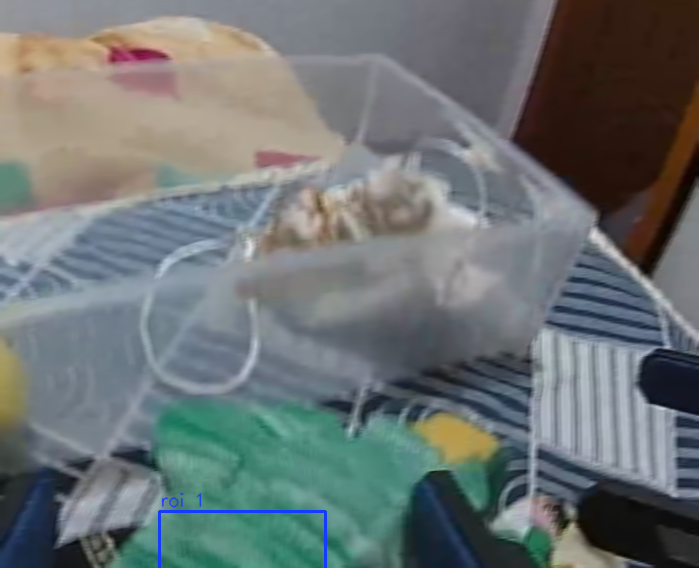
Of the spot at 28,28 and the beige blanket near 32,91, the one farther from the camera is the spot at 28,28.
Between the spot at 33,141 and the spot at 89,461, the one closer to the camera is the spot at 89,461.
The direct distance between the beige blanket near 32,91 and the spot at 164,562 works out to 9.1 in.
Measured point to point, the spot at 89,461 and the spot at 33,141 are 6.3 in apart.
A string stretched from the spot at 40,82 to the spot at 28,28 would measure 52.0 in.
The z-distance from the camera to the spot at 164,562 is 4.0 in.
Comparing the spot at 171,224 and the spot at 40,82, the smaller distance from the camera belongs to the spot at 40,82.
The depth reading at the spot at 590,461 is 9.6 in.
